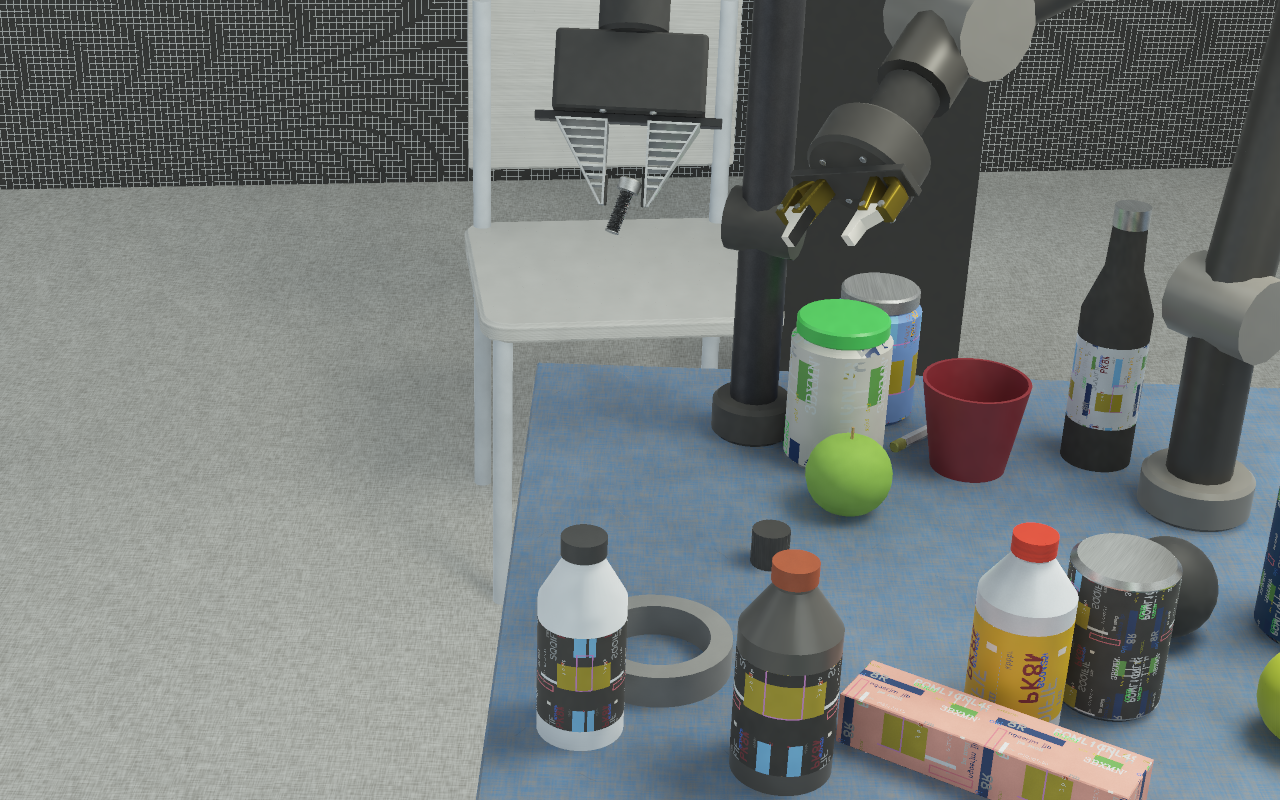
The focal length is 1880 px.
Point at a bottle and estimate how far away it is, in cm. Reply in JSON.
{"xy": [581, 645], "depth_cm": 119.5}
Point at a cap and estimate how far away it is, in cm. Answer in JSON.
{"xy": [768, 542], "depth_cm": 143.5}
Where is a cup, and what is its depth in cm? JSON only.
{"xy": [972, 426], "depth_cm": 155.6}
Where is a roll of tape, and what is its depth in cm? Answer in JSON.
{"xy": [683, 675], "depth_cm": 127.1}
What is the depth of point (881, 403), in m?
1.575
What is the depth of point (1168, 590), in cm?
123.9
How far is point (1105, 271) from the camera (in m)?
1.562
